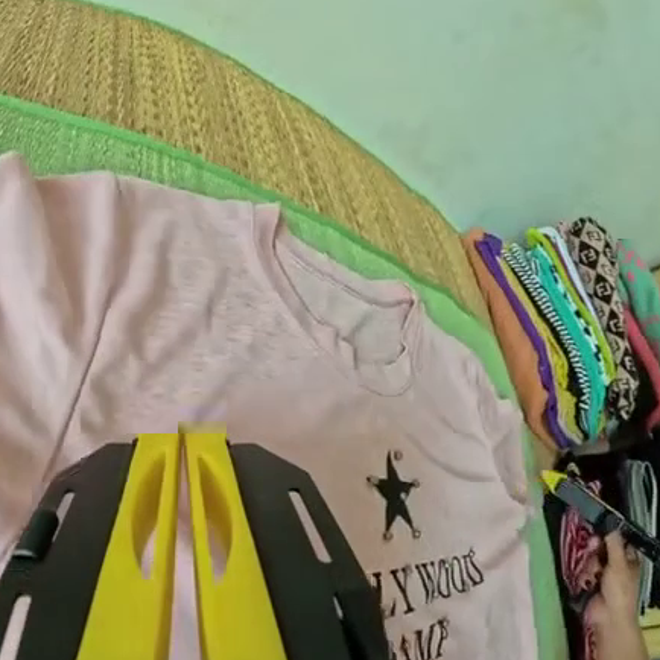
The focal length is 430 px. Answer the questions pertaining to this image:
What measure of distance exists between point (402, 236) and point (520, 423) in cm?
31.5

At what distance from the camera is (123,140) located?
0.262 meters

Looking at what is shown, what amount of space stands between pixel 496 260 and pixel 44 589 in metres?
0.838

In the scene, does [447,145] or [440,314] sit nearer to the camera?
[440,314]

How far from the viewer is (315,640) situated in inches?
2.38

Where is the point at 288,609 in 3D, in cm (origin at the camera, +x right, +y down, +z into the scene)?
(-0.5, 4.8, 6.5)

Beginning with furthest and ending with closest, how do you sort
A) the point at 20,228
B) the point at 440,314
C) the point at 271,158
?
the point at 440,314
the point at 271,158
the point at 20,228

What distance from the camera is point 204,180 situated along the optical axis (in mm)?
303

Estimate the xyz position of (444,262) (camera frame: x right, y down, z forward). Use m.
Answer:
(0.183, -0.110, 0.698)

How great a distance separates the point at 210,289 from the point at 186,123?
178 mm

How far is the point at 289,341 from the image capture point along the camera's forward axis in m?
0.281

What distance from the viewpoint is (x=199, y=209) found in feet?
0.902

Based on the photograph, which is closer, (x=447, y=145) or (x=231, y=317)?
(x=231, y=317)

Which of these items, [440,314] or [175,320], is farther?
[440,314]

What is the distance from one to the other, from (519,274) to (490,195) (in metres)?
0.171

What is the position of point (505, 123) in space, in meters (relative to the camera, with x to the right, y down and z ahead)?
(0.315, -0.356, 0.703)

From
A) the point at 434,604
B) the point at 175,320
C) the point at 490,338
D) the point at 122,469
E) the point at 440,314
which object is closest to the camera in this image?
the point at 122,469

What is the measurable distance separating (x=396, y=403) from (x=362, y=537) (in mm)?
127

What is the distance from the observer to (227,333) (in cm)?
24.0

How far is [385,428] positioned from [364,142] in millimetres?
484

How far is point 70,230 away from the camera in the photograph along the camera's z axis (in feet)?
0.629

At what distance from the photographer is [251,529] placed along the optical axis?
3.22 inches

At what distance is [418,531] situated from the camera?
303 millimetres
